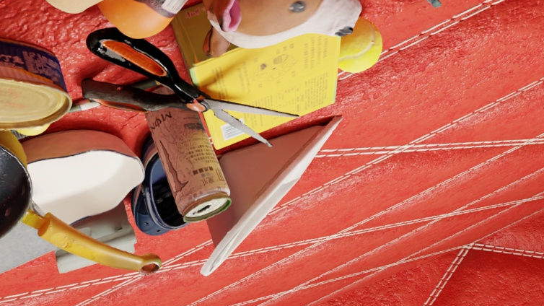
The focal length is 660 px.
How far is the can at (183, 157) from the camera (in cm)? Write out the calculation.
Endpoints: (170, 107), (209, 217)
Actual size ≈ 12.8 cm
Apparent size = √((209 - 170)² + (217 - 107)²) = 117 px
Distance = focal length × actual size / apparent size = 660 × 12.8 / 117 = 72.2 cm
